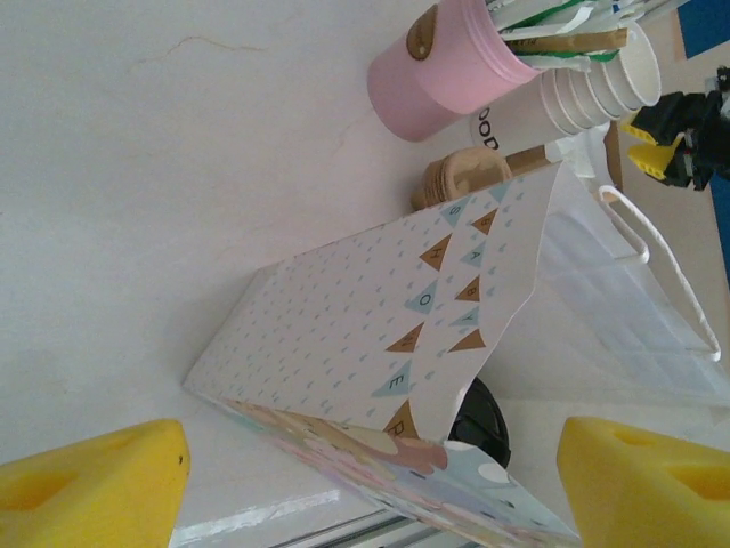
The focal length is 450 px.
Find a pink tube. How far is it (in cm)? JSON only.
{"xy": [464, 69], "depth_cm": 39.3}
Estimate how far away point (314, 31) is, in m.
0.45
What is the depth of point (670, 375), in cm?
24.0
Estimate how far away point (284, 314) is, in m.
0.26
